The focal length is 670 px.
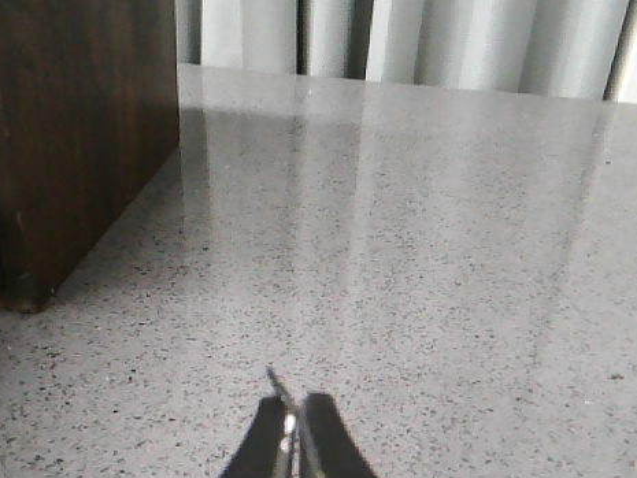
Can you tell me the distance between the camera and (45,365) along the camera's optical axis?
294 mm

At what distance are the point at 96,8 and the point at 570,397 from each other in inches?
11.79

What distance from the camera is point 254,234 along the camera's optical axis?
41.6cm

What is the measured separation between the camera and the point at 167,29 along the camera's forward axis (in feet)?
1.551

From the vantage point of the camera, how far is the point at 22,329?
314 millimetres

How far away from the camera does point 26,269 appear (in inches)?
12.32

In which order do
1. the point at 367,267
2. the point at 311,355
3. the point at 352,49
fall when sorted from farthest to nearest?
the point at 352,49, the point at 367,267, the point at 311,355

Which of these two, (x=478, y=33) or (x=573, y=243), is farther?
(x=478, y=33)

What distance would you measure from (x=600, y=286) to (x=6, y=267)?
0.313 meters

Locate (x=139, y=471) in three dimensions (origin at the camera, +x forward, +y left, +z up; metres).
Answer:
(0.245, 0.066, -0.086)

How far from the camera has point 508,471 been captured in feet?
0.844

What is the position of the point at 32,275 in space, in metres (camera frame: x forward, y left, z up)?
(0.316, 0.136, -0.018)

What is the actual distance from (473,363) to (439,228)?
0.142 metres

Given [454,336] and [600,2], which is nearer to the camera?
[454,336]

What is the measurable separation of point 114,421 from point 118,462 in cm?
2.2

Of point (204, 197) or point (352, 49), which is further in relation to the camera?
point (352, 49)

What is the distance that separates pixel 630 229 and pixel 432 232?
13.4 centimetres

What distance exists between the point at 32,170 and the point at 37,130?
0.018 meters

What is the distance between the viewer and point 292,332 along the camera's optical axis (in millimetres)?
328

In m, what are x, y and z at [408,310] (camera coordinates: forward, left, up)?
(0.352, -0.047, -0.037)

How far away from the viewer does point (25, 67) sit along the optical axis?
11.35 inches

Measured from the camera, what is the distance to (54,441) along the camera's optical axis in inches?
10.05

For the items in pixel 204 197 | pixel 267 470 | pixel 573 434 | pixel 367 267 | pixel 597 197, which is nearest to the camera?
pixel 267 470
